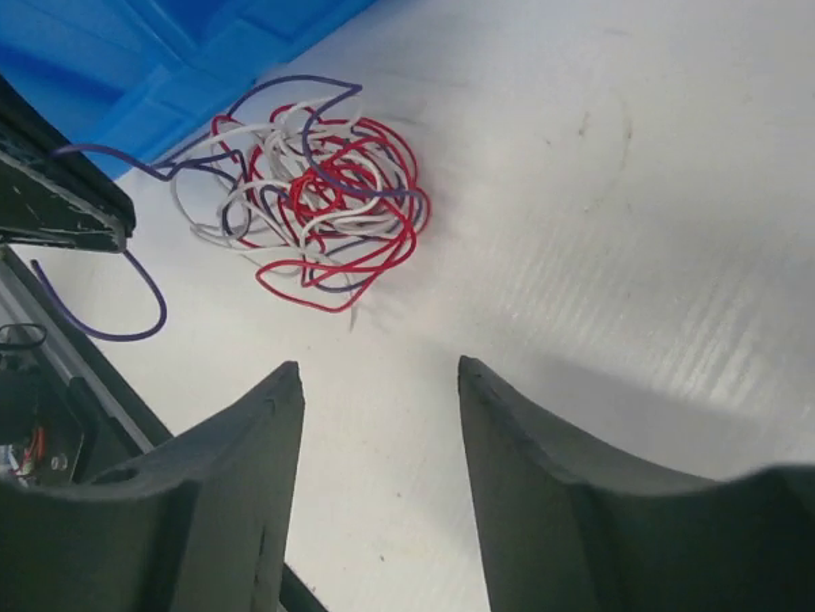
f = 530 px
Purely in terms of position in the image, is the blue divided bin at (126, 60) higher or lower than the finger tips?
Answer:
Higher.
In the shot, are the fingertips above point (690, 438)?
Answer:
Yes.
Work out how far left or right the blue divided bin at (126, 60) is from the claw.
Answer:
193 millimetres left.
